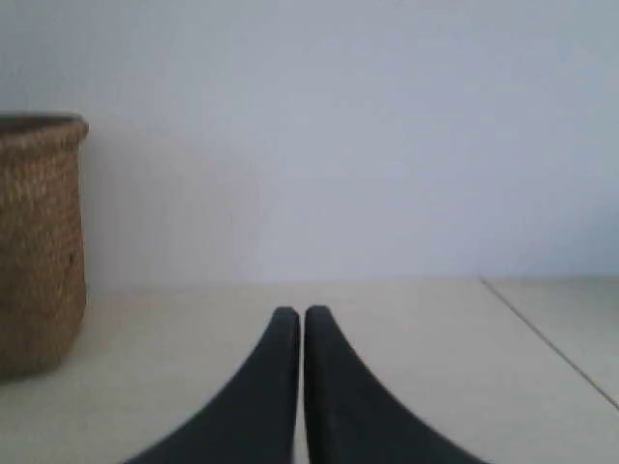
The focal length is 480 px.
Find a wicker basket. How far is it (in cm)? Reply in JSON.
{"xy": [39, 243], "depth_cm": 47.3}
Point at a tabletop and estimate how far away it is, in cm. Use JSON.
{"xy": [551, 338], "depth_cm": 57.4}
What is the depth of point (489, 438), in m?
0.419
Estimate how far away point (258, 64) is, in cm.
59.5
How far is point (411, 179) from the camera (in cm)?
66.9
